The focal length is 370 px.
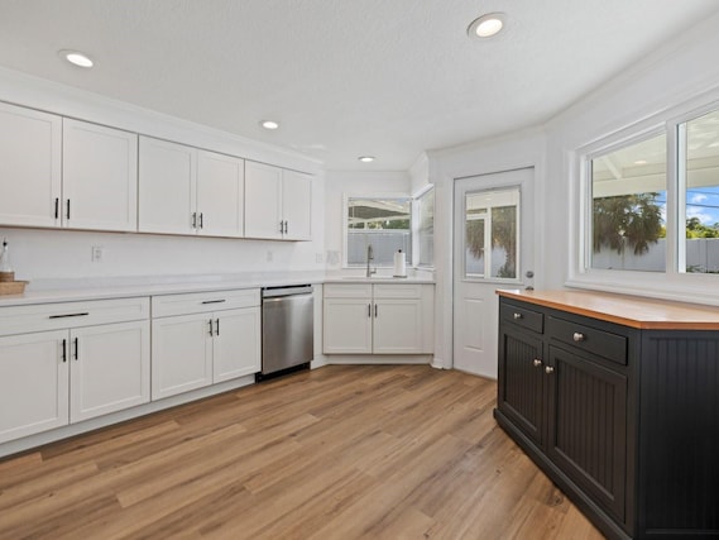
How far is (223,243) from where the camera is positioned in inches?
144

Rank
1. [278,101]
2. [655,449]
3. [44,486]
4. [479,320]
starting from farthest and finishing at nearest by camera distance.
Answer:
[479,320]
[278,101]
[44,486]
[655,449]

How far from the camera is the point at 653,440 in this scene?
4.84ft

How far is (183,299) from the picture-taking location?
2.84 m

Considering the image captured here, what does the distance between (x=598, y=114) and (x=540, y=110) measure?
1.40 ft

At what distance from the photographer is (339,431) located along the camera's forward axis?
8.19 ft

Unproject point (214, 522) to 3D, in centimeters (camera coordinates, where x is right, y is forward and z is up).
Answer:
(-65, 160, -112)

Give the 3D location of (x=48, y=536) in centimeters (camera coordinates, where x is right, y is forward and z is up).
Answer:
(-130, 148, -112)

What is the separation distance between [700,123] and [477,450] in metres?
2.20

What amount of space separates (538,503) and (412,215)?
3531 millimetres

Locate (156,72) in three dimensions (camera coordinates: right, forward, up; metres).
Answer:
(-1.29, 2.27, 1.24)

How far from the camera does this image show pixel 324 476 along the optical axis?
198 cm

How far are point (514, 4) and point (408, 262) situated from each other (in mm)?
3312

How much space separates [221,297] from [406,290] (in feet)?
6.38

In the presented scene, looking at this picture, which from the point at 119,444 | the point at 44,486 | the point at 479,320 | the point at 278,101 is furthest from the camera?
the point at 479,320

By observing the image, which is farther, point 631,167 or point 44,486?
point 631,167

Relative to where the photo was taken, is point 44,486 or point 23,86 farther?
point 23,86

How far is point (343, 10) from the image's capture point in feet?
5.68

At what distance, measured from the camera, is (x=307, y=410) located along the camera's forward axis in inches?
112

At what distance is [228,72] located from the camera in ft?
7.49

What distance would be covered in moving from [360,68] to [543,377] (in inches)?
82.7

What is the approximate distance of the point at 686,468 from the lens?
4.86ft

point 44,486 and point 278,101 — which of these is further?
point 278,101
